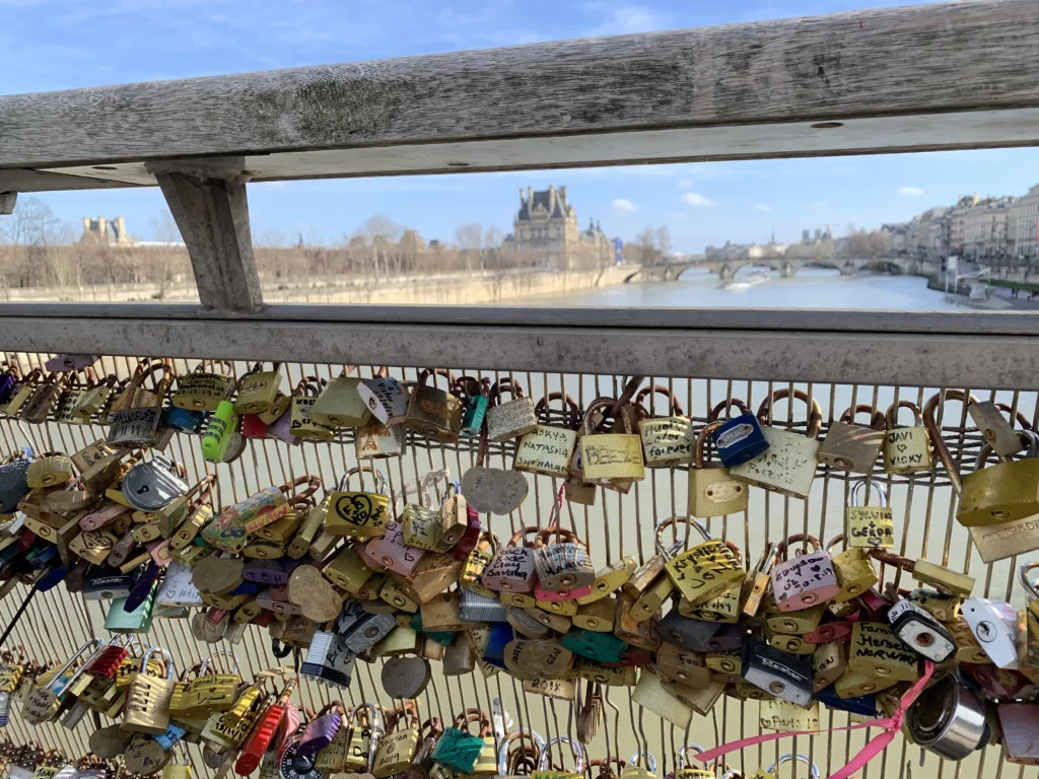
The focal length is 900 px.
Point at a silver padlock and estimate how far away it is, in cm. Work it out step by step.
Location: (948, 720)
Edges: (916, 699), (984, 745)
Apparent span = √((984 − 916)² + (745 − 699)²) = 82 px
Physical span ≈ 6.7 cm
Depth = focal length × physical span ÷ apparent span = 900 × 6.7 ÷ 82 = 73.5 cm
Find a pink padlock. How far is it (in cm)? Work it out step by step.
Location: (804, 577)
Edges: (788, 611), (818, 539)
Apparent span = √((818 − 788)² + (611 − 539)²) = 78 px
Physical span ≈ 6.2 cm
Depth = focal length × physical span ÷ apparent span = 900 × 6.2 ÷ 78 = 71.5 cm
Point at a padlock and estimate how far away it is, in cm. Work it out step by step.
Location: (784, 451)
Edges: (773, 490), (803, 392)
Apparent span = √((803 − 773)² + (490 − 392)²) = 102 px
Physical span ≈ 7.9 cm
Depth = focal length × physical span ÷ apparent span = 900 × 7.9 ÷ 102 = 69.7 cm
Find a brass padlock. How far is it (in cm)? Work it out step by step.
Location: (712, 482)
Edges: (701, 429), (721, 515)
Apparent span = √((721 − 701)² + (515 − 429)²) = 88 px
Physical span ≈ 7.0 cm
Depth = focal length × physical span ÷ apparent span = 900 × 7.0 ÷ 88 = 71.6 cm
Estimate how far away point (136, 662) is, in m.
1.089
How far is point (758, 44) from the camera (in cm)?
50.6
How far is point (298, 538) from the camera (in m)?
0.880
